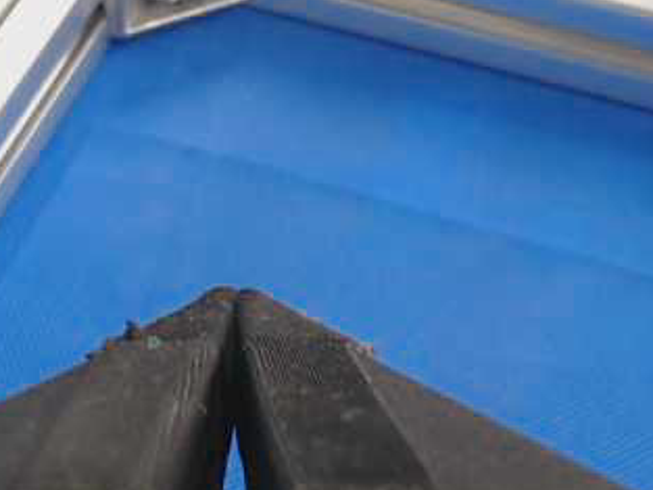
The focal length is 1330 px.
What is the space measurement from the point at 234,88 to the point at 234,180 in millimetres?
31

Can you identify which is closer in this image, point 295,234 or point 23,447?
point 23,447

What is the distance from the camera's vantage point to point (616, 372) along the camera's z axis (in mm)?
283

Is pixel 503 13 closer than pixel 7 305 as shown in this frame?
No

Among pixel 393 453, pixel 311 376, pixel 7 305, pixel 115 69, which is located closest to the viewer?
pixel 393 453

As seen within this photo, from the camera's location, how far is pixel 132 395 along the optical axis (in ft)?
0.349

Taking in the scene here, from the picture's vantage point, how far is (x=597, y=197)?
317 mm

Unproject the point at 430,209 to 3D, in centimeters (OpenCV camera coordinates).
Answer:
(2.4, -0.8, 30.8)

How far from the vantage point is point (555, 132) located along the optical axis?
33.0 centimetres

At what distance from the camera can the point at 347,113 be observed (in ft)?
1.068

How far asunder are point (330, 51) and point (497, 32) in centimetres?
4.2

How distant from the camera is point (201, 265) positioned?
28.8 centimetres

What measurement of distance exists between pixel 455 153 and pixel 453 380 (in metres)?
0.067

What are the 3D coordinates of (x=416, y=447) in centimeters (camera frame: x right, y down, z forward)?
(0.6, 1.4, 9.0)

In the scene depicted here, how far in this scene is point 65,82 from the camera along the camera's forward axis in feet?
1.012

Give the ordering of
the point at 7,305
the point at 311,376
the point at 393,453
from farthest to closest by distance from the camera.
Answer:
the point at 7,305 → the point at 311,376 → the point at 393,453

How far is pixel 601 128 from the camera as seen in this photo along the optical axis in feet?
1.094

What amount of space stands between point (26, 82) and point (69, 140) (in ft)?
0.087

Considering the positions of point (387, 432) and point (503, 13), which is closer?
point (387, 432)

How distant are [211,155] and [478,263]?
67mm

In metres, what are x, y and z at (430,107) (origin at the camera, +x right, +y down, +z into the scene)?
(0.025, -0.034, 0.330)

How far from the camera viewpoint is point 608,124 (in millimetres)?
335

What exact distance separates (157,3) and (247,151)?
4.6 centimetres
